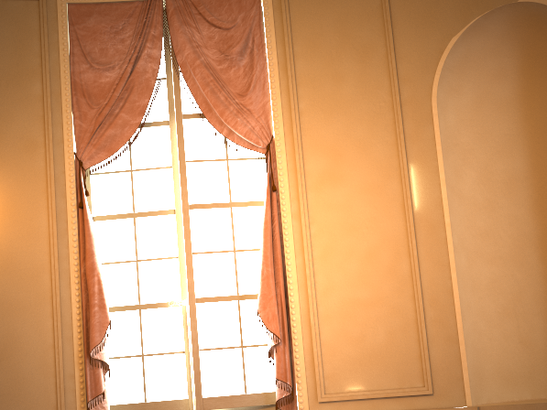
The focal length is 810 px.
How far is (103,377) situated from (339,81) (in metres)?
2.39

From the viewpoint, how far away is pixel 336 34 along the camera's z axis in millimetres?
5289

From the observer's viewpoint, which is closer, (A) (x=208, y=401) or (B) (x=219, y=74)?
(A) (x=208, y=401)

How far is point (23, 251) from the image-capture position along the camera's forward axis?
16.6ft

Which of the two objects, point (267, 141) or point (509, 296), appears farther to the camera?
point (267, 141)

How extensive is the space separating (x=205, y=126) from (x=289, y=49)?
0.75 meters

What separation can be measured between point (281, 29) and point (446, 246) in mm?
1808

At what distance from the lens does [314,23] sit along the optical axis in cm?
535

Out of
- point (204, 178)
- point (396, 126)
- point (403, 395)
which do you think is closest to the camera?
point (403, 395)

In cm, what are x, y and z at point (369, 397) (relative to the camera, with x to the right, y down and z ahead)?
(57, 115, 478)

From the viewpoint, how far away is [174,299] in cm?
533

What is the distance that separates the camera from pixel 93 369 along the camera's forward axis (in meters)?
4.92

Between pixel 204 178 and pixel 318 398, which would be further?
pixel 204 178

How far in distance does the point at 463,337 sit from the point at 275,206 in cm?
142

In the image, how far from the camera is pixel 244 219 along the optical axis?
5.40 metres

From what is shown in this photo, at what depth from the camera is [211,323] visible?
17.1 ft

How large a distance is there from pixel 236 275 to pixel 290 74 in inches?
52.9

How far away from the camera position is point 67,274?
5099 mm

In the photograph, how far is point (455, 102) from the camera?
16.6ft

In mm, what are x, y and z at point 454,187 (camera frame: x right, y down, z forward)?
(1084, -104, 4903)

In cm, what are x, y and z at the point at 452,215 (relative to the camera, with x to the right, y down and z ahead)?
(105, 6, 481)

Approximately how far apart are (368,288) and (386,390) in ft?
2.02

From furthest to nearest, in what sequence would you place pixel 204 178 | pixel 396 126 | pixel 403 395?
pixel 204 178
pixel 396 126
pixel 403 395
